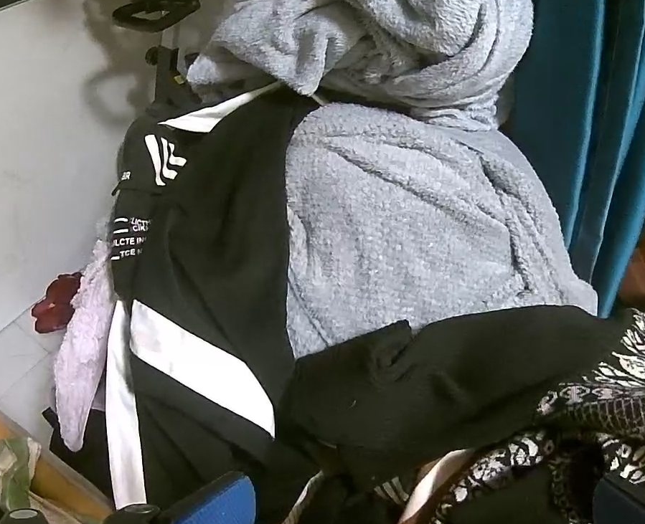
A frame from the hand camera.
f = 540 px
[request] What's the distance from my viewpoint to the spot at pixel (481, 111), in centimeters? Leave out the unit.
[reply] 57.0
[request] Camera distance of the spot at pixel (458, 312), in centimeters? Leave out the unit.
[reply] 46.7
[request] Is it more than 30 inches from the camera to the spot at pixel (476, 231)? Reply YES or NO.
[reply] NO.
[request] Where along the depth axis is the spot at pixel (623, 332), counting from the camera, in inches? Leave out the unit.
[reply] 15.5
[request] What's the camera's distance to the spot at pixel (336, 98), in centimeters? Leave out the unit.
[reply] 55.6
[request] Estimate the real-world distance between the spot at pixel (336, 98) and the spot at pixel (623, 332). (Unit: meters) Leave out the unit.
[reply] 0.368
